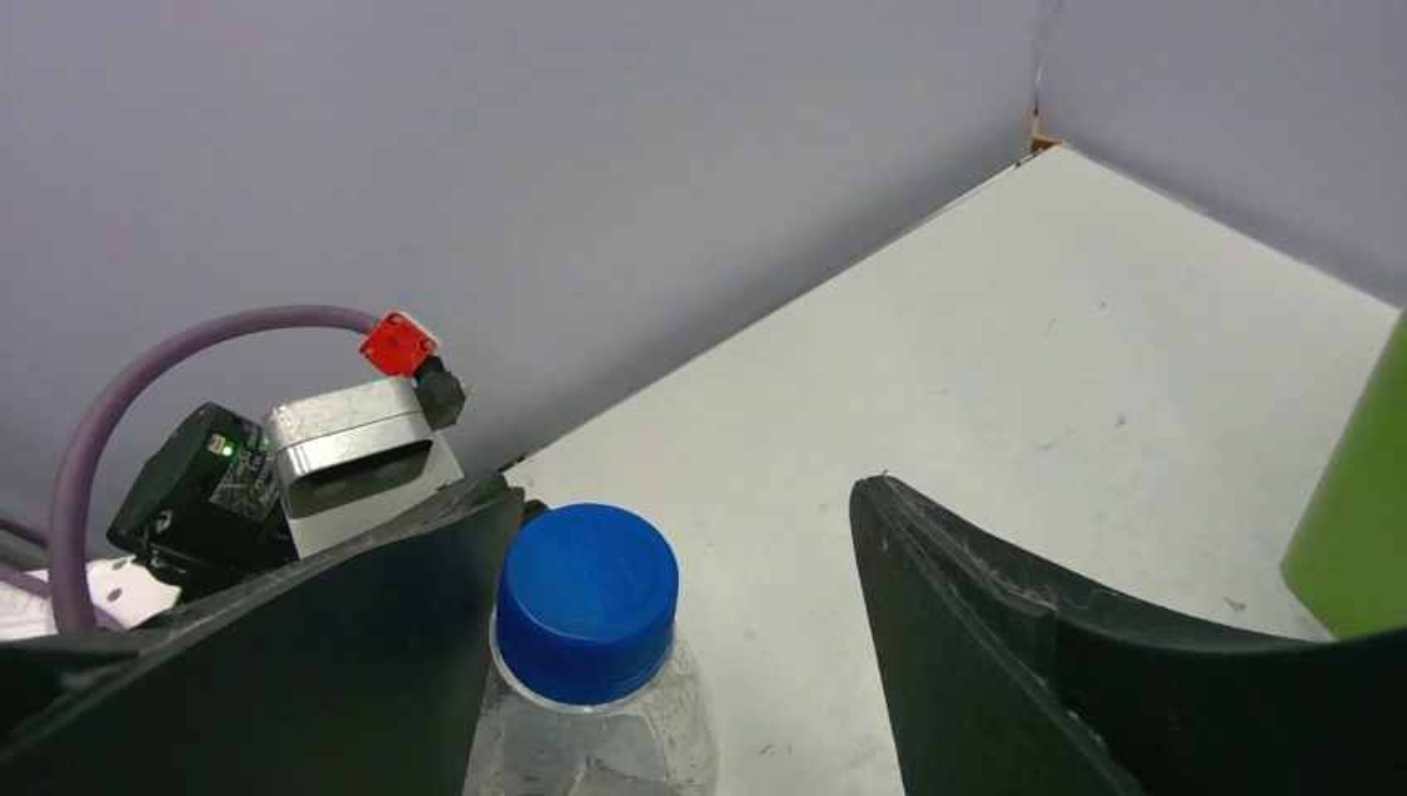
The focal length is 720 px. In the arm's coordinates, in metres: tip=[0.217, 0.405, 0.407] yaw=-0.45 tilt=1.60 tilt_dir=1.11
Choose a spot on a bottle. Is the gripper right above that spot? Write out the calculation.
Bottle: pixel (573, 639)
Going straight down, the gripper lands: below the image
Offset right in the image ≈ -0.012 m
Offset up in the image ≈ -0.040 m (measured parallel to the ground, though from here the point appears above the landing spot)
Image right, in the arm's axes = (cos(yaw), sin(yaw)) = (cos(-0.45), sin(-0.45)) = (0.900, -0.435)
Image up, in the arm's axes = (-sin(yaw), cos(yaw)) = (0.435, 0.900)
Move = offset right × image right + offset up × image up = -0.012 × (0.900, -0.435) + (-0.040) × (0.435, 0.900) = (-0.028, -0.031) m
Target = tip + move = (0.217, 0.405) + (-0.028, -0.031) = (0.189, 0.374) m
Distance to move = √((-0.028)² + (-0.031)²) = 0.042 m
Lined up (within 0.02 m)? 0.042 ≥ 0.02, so no
